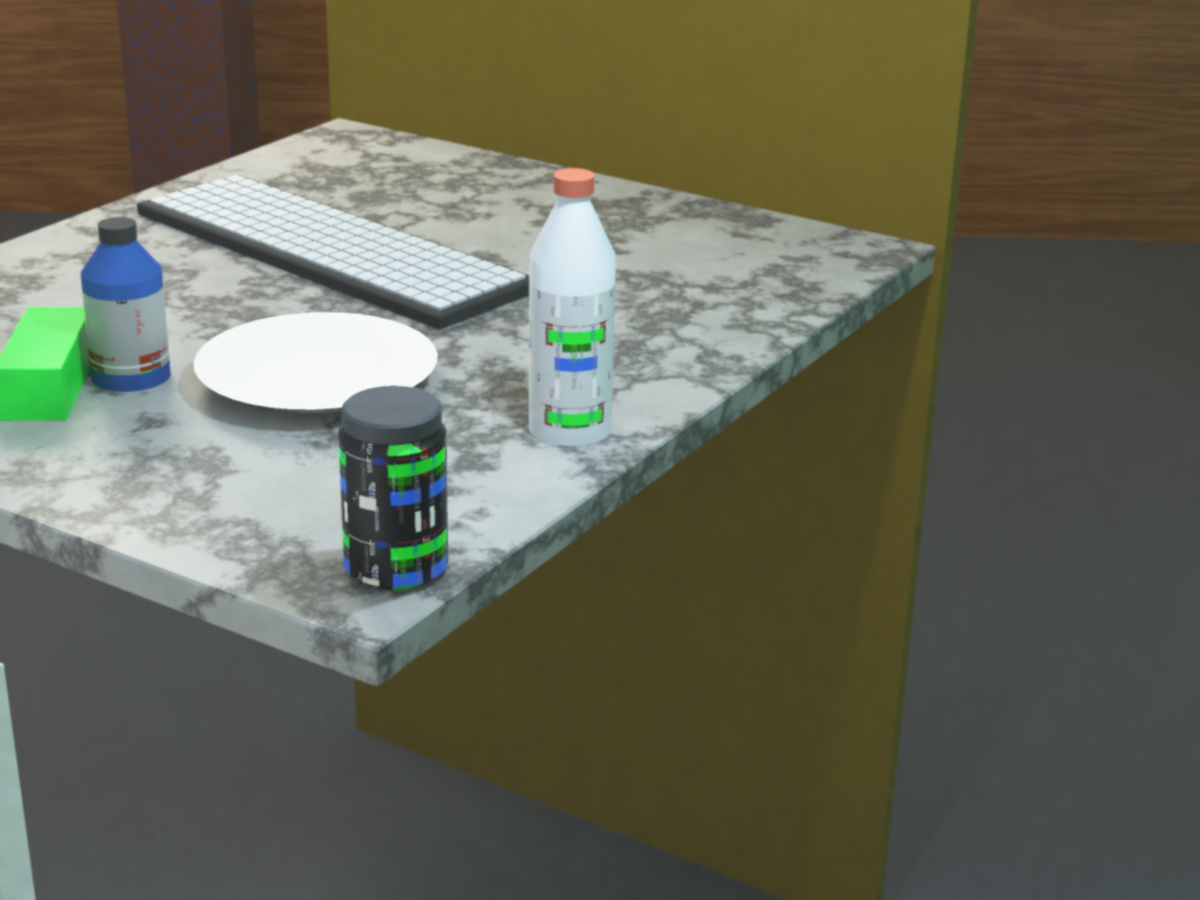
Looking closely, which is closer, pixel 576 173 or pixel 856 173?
pixel 576 173

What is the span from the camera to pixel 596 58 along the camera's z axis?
206.0cm

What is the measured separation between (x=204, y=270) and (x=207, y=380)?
30.4 cm

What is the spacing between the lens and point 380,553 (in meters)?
1.286

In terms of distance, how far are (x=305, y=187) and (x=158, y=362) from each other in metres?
0.513

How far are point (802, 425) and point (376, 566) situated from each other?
2.914 ft

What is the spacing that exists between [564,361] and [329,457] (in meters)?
0.194

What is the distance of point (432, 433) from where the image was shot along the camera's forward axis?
1.267 m

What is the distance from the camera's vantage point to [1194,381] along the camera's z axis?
12.423 ft

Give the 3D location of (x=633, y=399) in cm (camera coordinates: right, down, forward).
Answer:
(2.7, -4.1, 158.8)

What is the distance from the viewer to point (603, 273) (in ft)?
4.775

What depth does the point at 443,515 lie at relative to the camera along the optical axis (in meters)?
1.300

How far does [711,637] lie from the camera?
2.270 metres

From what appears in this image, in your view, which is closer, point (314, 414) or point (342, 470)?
point (342, 470)

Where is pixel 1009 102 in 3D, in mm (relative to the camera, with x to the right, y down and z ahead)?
(921, -781, 4368)

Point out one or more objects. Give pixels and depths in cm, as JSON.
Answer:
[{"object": "keyboard", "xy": [340, 250], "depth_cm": 184.0}]

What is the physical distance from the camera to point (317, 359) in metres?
1.637

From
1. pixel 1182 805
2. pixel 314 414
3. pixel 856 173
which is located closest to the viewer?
pixel 314 414
